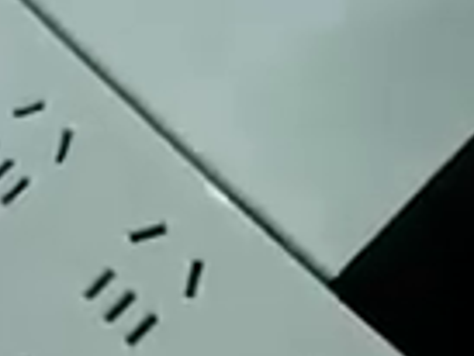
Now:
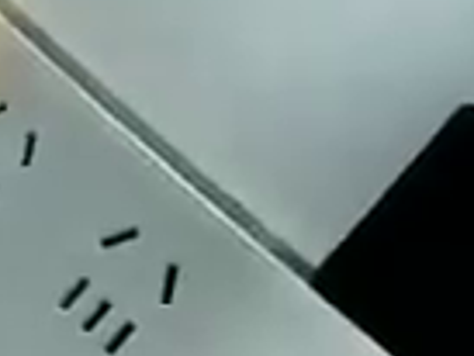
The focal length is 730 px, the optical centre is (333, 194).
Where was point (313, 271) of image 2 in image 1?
[331, 276]
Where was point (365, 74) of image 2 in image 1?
[385, 97]
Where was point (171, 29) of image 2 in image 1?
[202, 48]
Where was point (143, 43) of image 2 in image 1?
[176, 59]
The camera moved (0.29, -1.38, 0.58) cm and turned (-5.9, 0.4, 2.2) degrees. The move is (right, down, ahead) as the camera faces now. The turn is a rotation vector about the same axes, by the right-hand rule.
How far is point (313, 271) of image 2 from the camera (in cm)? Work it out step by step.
In image 1: (331, 276)
Lens distortion: small
Without the rotation = (331, 276) rotated by (5.9, -0.4, -2.2) degrees = (328, 201)
Parallax in y = 201 - 271 = -70 px
Pixels from centre = 201 - 194 = 7 px
Depth = (focal length * move down - pixels from centre * move ahead) / parallax = (730 * (-1.38) - 7 * 0.58) / (-70) = (-1007.4 - 4.06) / (-70) = -1011.46 / (-70) = 14.4 cm
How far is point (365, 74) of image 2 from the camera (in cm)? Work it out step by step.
In image 1: (385, 97)
Lens distortion: small
Without the rotation = (385, 97) rotated by (5.9, -0.4, -2.2) degrees = (376, 17)
Parallax in y = 17 - 74 = -57 px
Pixels from centre = 17 - 194 = -177 px
Depth = (focal length * move down - pixels from centre * move ahead) / parallax = (730 * (-1.38) - (-177) * 0.58) / (-57) = (-1007.4 - (-102.66)) / (-57) = -904.74 / (-57) = 15.9 cm
